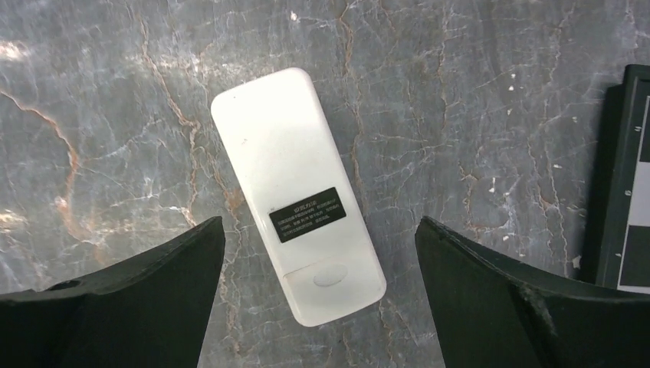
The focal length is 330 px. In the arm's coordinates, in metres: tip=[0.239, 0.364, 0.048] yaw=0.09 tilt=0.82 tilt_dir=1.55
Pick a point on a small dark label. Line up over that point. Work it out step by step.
Small dark label: at (319, 210)
Going straight down, the gripper lands at: (315, 214)
Offset right in the image ≈ 0.002 m
Offset up in the image ≈ 0.002 m
Image right, in the arm's axes = (cos(yaw), sin(yaw)) = (cos(0.09), sin(0.09)) = (0.996, 0.090)
Image up, in the arm's axes = (-sin(yaw), cos(yaw)) = (-0.090, 0.996)
Move = offset right · image right + offset up · image up = 0.002 · (0.996, 0.090) + 0.002 · (-0.090, 0.996) = (0.002, 0.002) m
New position = tip + move = (0.239, 0.364) + (0.002, 0.002) = (0.241, 0.366) m
Length of the move = √(0.002² + 0.002²) = 0.003 m
Lined up already (within 0.02 m)? 0.003 < 0.02, so yes
